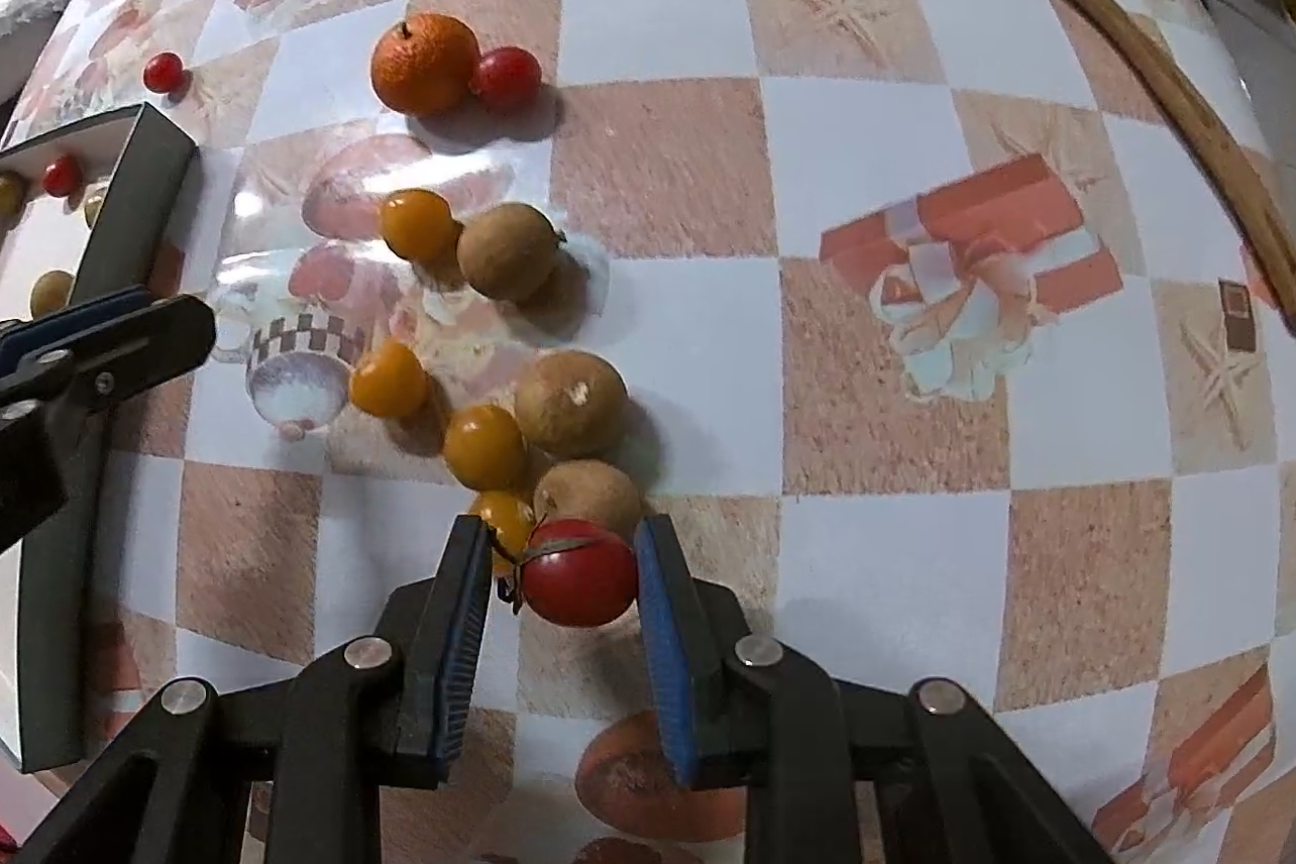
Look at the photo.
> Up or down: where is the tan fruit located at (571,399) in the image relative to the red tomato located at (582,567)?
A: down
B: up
B
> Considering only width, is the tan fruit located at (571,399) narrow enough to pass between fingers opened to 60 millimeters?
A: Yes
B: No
A
